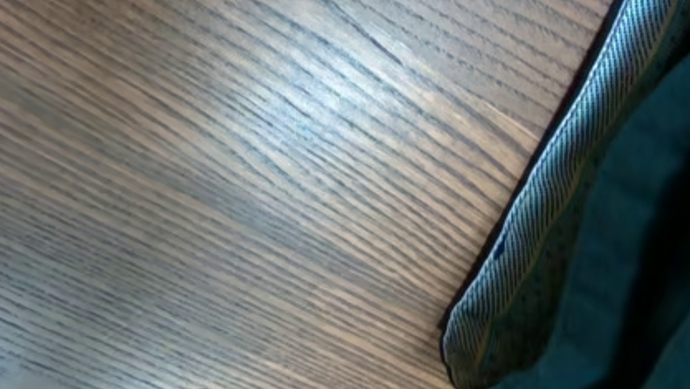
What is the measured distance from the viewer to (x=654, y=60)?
0.22 metres

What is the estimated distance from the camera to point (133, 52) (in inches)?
6.50

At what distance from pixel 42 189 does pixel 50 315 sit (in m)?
0.04

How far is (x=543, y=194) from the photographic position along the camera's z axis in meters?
0.21

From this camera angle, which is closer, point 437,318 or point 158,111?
point 158,111

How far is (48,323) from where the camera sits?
17.2 cm

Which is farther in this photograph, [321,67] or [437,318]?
[437,318]

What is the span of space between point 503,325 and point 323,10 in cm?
13.8

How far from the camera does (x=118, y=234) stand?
174mm

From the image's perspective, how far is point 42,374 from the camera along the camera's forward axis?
6.87 inches

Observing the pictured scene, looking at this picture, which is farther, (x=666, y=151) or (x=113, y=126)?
(x=666, y=151)

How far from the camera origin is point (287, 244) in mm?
192

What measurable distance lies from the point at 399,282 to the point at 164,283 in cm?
8.8

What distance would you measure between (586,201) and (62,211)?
0.19m

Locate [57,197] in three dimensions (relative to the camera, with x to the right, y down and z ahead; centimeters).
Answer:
(-9.3, 0.1, 16.6)

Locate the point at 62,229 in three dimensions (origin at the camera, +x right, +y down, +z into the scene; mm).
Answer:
(-93, 11, 168)

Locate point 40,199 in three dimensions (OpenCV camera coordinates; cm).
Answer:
(-9.8, 0.1, 16.4)

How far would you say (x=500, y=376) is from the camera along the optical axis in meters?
0.22

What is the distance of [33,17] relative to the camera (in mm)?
155

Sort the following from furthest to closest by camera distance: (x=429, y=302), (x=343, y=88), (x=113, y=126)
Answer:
(x=429, y=302)
(x=343, y=88)
(x=113, y=126)

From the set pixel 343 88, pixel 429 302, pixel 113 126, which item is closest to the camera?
pixel 113 126

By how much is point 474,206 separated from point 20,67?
0.536 ft

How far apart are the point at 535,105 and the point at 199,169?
126 millimetres
